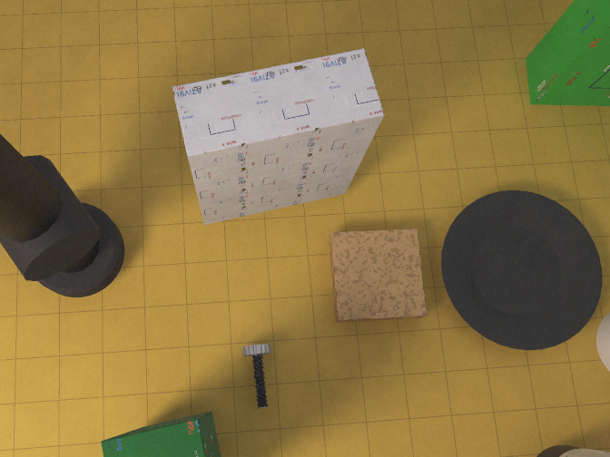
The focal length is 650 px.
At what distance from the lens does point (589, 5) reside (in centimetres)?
62.0

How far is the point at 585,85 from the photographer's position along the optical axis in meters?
0.70

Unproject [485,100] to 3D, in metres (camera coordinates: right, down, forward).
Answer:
(0.201, -0.144, 0.742)

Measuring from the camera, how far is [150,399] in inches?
24.86

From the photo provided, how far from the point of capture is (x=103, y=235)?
0.63 meters

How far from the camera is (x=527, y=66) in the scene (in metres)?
0.75

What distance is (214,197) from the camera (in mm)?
594

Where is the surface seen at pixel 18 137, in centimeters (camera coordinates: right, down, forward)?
(-30.8, -9.8, 68.4)

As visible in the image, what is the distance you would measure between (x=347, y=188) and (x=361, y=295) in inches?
4.42

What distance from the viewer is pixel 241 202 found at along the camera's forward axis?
633 mm

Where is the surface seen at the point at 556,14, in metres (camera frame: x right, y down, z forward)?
(0.293, -0.249, 0.777)

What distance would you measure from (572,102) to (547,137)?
48 mm

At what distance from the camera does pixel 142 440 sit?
17.51 inches

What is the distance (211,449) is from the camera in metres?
0.51

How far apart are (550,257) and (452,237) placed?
10.8 centimetres

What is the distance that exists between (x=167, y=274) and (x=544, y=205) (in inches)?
15.80

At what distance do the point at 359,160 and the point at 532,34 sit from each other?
0.32m

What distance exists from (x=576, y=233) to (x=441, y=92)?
20.9 centimetres
